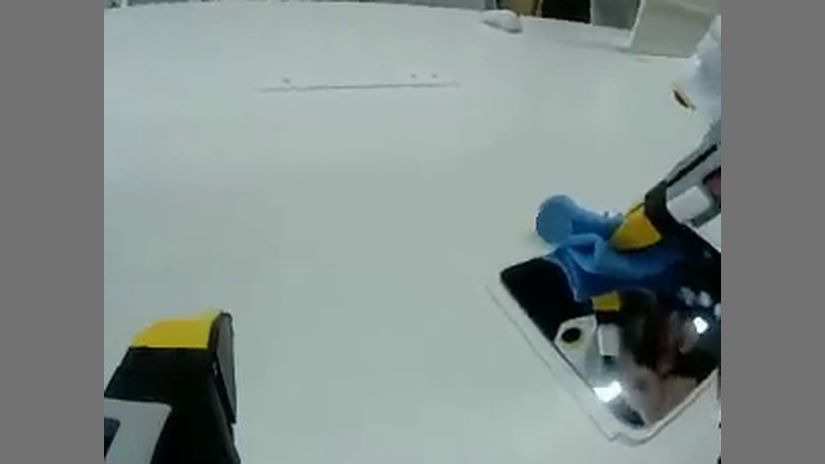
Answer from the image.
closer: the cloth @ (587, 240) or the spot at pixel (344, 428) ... spot at pixel (344, 428)
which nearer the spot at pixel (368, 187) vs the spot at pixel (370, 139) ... spot at pixel (368, 187)
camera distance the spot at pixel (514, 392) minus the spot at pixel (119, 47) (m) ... -0.418
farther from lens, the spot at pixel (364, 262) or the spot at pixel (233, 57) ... spot at pixel (233, 57)
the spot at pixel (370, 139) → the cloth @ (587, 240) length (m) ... 0.276
